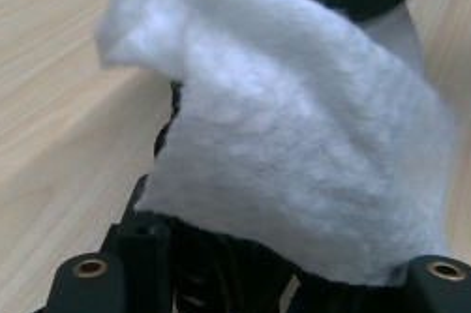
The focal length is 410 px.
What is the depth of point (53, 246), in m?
0.137
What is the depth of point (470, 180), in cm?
16.1
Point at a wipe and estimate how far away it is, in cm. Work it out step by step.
Pixel: (301, 167)
Edges: (239, 237), (312, 3)
Size in the image = √((312 - 239)² + (237 - 3)²) = 245 px
Physical size ≈ 3.9 cm
Distance = focal length · physical size / size in the image = 410 · 3.9 / 245 = 6.5 cm
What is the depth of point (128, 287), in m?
0.073
